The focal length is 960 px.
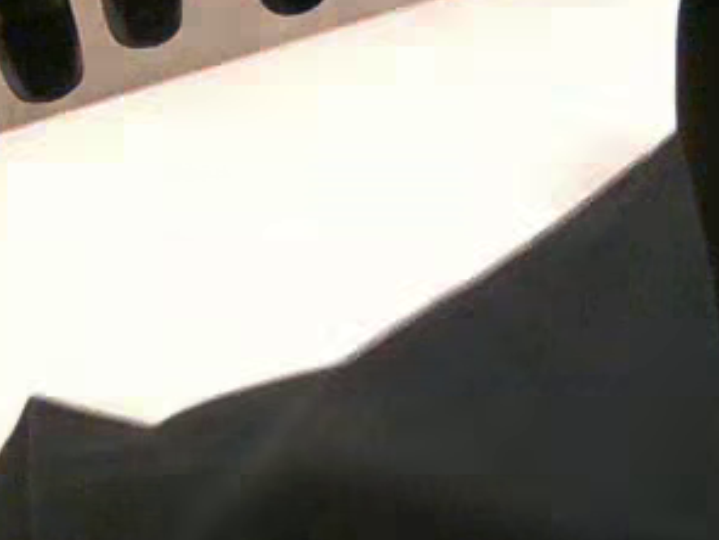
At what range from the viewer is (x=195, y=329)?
0.352 m

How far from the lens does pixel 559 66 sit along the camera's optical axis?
1.999ft

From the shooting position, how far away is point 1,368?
1.118 ft

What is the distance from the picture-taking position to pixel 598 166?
1.498 ft

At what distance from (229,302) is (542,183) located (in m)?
0.160

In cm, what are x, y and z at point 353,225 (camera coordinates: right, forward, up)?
(-0.3, 42.2, 1.9)

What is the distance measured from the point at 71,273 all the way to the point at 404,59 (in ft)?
1.113

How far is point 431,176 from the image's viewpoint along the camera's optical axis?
1.527 feet

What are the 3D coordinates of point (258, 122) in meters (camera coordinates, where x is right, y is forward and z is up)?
(-0.061, 0.577, 0.086)

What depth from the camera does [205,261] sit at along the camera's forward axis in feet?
1.335

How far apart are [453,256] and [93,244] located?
0.552ft

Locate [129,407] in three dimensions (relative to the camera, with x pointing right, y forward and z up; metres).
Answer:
(-0.076, 0.309, -0.045)

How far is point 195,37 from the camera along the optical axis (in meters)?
0.713

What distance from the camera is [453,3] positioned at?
0.825 metres

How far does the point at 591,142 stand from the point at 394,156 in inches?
3.83

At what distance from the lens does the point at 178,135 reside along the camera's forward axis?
0.577m
